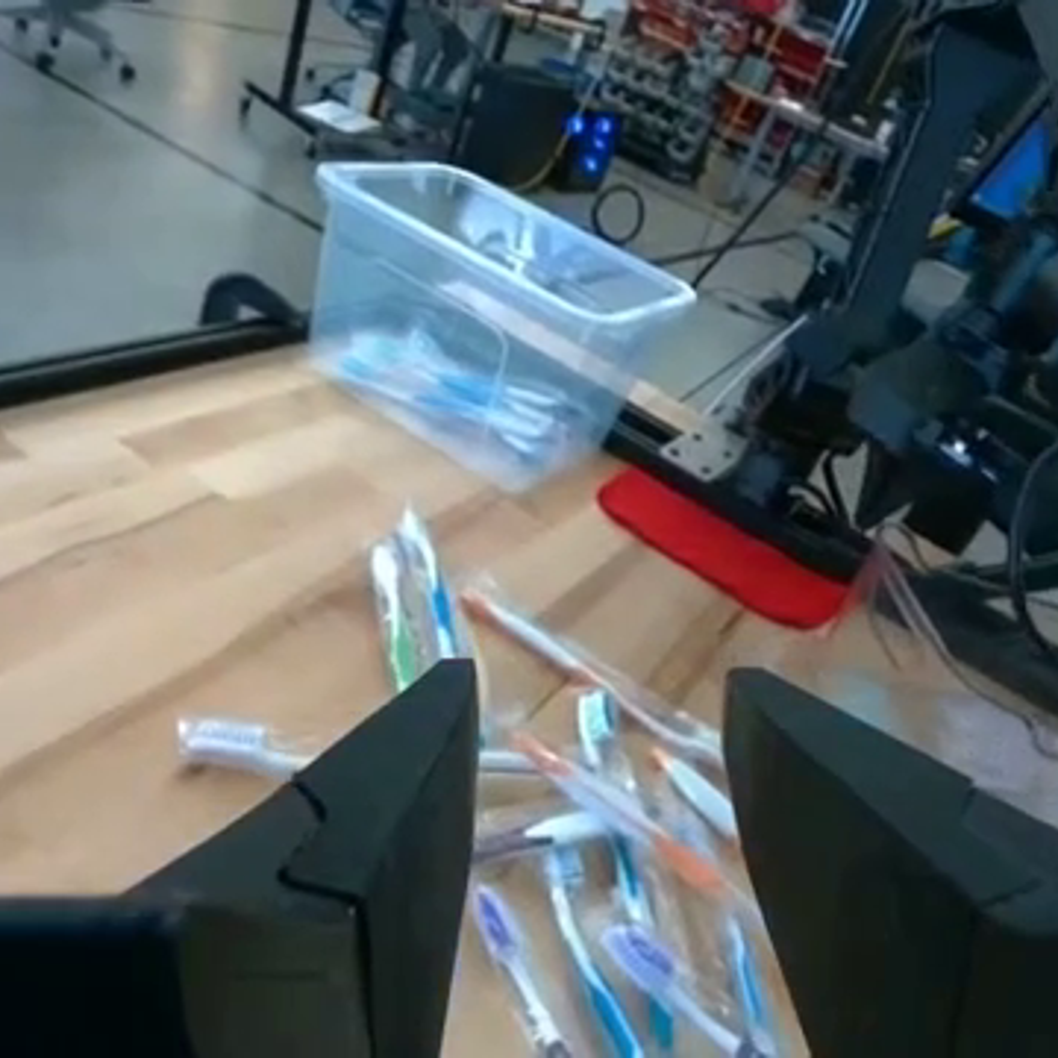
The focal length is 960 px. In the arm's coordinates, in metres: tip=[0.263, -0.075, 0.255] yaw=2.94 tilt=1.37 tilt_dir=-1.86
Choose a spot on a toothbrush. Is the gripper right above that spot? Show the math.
Toothbrush: at (562, 865)
Spot straight below the gripper: below the picture
Error right in the picture ≈ 0.117 m
Error up in the picture ≈ 0.186 m
Picture right, in the arm's axes = (cos(yaw), sin(yaw)) = (cos(2.94), sin(2.94)) = (-0.980, 0.200)
Picture up, in the arm's axes = (-sin(yaw), cos(yaw)) = (-0.200, -0.980)
Move = error right × picture right + error up × picture up = 0.117 × (-0.980, 0.200) + 0.186 × (-0.200, -0.980) = (-0.152, -0.159) m
Goal = tip + move = (0.263, -0.075) + (-0.152, -0.159) = (0.111, -0.234) m
Distance to move = √((-0.152)² + (-0.159)²) = 0.220 m
Lined up (within 0.02 m)? 0.220 ≥ 0.02, so no
